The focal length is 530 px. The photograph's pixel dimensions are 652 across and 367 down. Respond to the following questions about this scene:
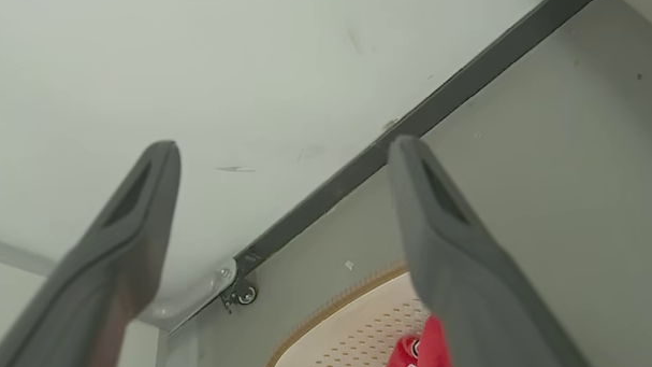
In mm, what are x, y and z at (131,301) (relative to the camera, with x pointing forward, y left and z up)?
(85, 31, -19)

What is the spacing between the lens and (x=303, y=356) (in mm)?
575

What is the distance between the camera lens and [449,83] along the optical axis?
2.260ft

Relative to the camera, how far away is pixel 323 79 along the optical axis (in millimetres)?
653

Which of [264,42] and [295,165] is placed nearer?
[264,42]

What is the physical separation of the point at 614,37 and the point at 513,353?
0.629m

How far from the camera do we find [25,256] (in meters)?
0.791

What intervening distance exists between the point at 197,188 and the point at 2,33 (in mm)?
329

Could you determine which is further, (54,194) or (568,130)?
(54,194)

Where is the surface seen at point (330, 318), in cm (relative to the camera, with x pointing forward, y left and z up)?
(54.4, -0.4, -13.1)

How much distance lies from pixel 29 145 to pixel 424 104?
20.42 inches

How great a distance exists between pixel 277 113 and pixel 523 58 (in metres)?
0.309

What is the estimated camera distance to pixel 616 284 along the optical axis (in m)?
0.507

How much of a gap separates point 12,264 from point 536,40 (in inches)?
31.22

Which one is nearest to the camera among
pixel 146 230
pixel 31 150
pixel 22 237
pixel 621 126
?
pixel 146 230

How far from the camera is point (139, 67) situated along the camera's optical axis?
593mm

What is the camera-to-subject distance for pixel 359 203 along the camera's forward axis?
79.3 cm

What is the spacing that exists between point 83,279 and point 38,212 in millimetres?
768

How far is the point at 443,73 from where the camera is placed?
0.678 m

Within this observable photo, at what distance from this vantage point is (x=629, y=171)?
1.760 feet

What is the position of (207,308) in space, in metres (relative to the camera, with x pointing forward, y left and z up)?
(0.977, 0.214, -0.226)

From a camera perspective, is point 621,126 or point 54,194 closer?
point 621,126

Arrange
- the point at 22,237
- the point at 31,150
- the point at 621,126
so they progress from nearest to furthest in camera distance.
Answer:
the point at 621,126 → the point at 31,150 → the point at 22,237
